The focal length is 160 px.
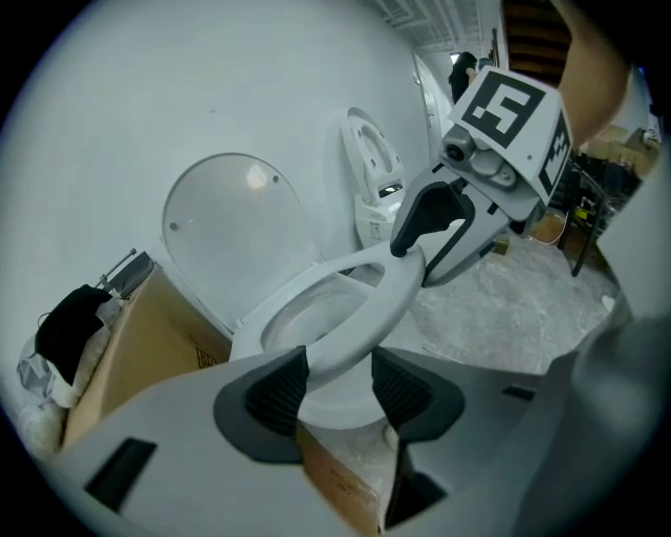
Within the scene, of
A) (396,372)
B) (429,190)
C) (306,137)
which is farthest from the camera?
(306,137)

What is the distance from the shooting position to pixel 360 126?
69.1 cm

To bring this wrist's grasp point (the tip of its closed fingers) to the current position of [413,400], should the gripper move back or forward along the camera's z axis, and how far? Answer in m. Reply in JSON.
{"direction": "back", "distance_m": 0.058}

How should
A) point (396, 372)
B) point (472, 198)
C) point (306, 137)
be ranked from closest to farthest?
point (396, 372), point (472, 198), point (306, 137)

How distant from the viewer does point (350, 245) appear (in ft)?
3.586

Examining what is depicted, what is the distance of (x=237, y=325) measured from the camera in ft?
1.270

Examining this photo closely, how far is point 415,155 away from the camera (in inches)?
62.20

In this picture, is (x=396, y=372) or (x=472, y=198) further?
(x=472, y=198)

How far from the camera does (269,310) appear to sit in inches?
16.31

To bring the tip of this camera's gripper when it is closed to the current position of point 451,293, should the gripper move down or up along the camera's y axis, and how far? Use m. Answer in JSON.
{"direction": "down", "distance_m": 0.091}

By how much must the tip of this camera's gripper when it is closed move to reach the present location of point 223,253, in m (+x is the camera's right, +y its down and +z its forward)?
(-0.282, -0.091, 0.230)

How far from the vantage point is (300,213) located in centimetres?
46.7

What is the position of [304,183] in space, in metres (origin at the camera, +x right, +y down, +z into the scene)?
(-0.153, -0.420, 0.712)

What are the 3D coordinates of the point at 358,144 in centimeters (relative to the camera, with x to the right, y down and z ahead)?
(11.1, -62.5, 66.9)

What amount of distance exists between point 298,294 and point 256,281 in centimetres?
12.5

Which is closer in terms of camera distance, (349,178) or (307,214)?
(307,214)

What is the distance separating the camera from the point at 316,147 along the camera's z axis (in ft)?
2.260

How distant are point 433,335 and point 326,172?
1.004 metres

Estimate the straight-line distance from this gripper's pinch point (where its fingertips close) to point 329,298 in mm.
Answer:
424

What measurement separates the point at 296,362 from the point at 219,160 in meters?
0.448

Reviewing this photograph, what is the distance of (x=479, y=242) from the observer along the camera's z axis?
9.7 centimetres

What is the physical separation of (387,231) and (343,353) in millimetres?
811

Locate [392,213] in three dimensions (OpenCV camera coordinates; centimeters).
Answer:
(30.8, -30.1, 80.6)

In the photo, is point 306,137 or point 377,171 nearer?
point 306,137

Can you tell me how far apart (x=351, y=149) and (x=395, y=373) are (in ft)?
3.005

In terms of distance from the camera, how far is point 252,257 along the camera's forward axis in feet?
1.290

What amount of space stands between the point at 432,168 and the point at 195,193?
442mm
